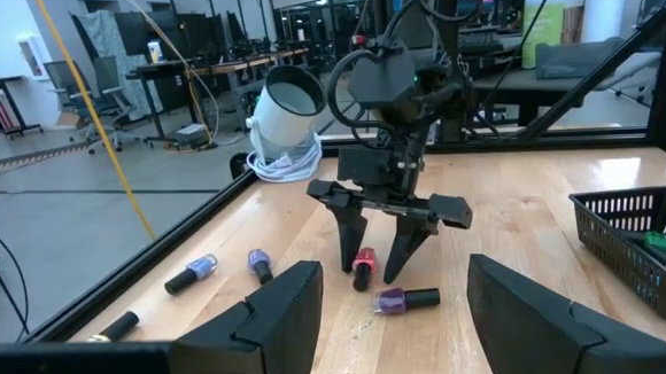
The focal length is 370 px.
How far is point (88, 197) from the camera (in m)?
3.024
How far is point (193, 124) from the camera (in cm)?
413.0
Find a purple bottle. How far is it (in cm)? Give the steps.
Pixel: (395, 301)
Edges: (372, 301), (439, 301)
Span in pixels = 439 - 372 = 67 px
True span ~ 6.2 cm
Distance from the camera = focal length * true span / span in pixels = 370 * 6.2 / 67 = 34.2 cm
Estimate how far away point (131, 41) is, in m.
3.468
